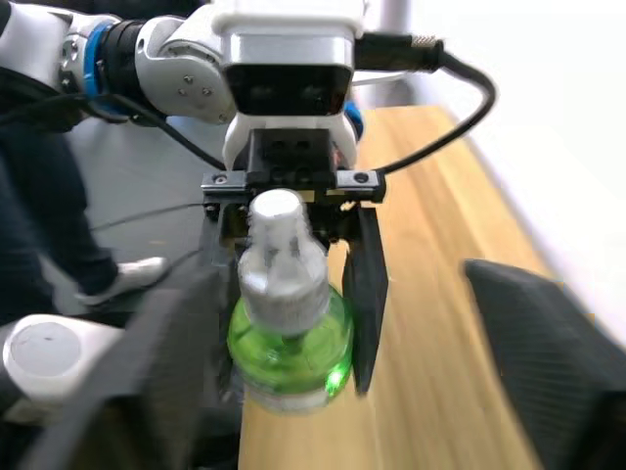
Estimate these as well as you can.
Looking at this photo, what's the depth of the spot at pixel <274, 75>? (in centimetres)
11.5 centimetres
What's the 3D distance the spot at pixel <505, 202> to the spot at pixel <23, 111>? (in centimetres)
47.9 centimetres
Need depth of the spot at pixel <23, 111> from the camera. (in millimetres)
264 millimetres
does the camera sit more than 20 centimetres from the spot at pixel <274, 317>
no
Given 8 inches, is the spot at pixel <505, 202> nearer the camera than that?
no
